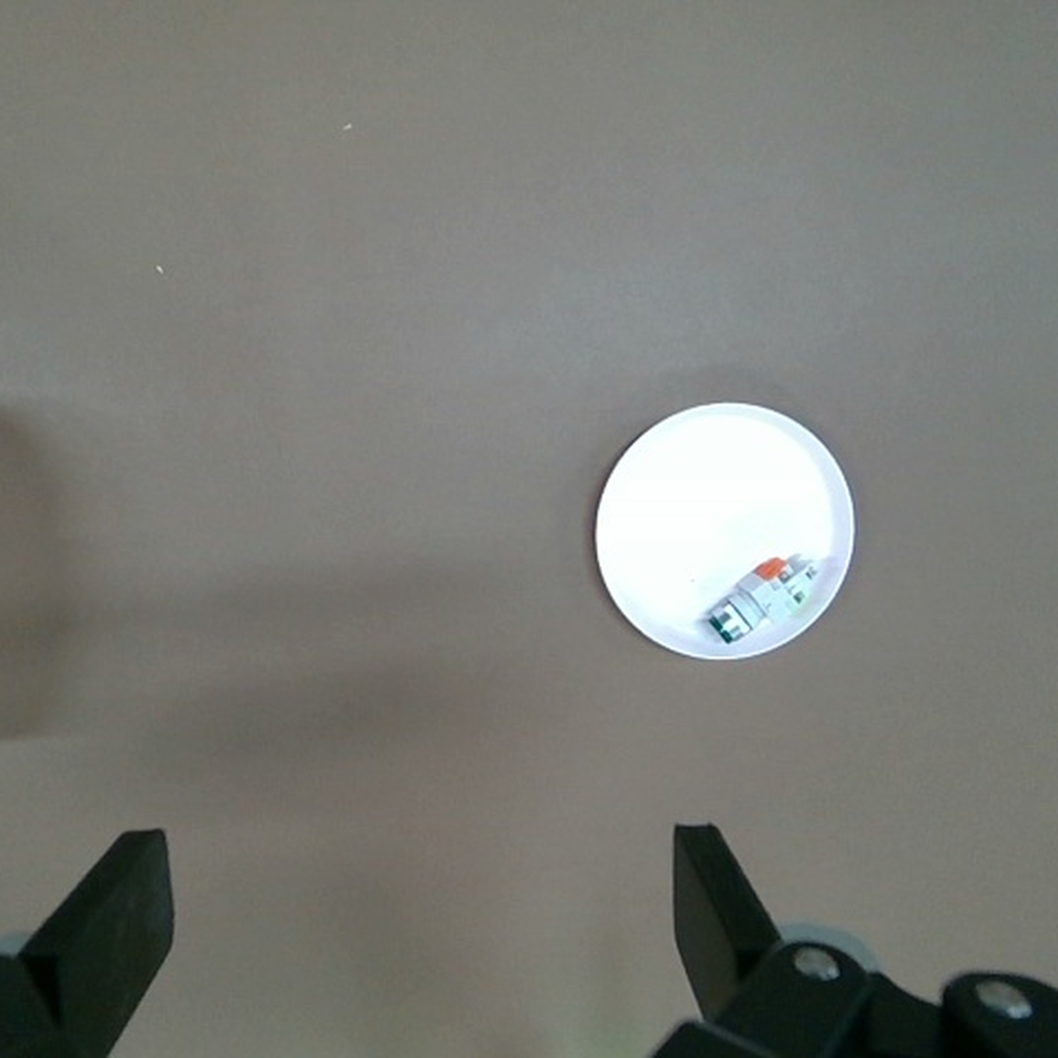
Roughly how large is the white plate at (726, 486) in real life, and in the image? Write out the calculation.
Actual size ≈ 18.4 cm
Edge pixels: (596, 531), (854, 531)
Size in pixels = 854 - 596 = 258 px
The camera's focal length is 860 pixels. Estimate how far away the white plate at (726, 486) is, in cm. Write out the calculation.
Depth = focal length × actual size / size in pixels = 860 × 18.4 / 258 = 61.3 cm
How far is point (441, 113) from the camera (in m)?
0.589
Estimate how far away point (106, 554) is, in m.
0.631
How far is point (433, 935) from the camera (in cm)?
66.6
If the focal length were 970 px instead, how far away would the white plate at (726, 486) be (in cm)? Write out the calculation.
Depth = focal length × actual size / size in pixels = 970 × 18.4 / 258 = 69.2 cm
